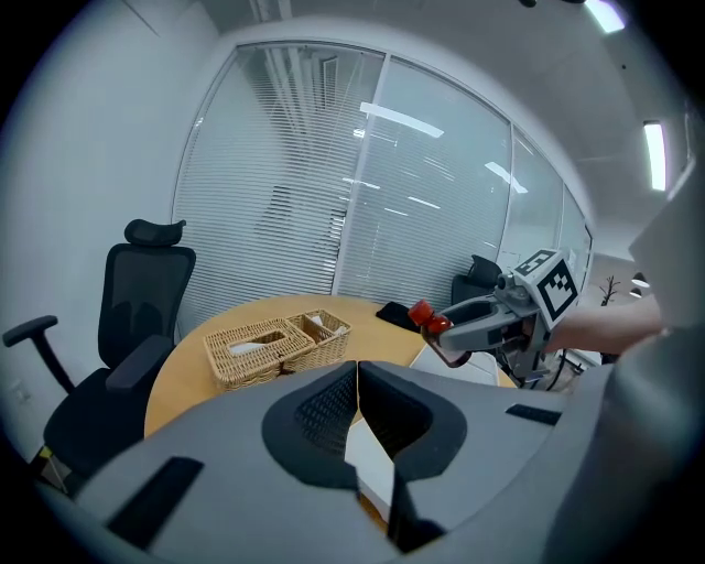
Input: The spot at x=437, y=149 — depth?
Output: 75.2 centimetres
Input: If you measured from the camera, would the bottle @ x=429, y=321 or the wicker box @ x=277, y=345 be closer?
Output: the bottle
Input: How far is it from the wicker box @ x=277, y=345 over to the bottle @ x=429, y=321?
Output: 24.4 centimetres
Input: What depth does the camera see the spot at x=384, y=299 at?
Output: 92.7 centimetres
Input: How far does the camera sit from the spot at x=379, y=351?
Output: 46.3 centimetres
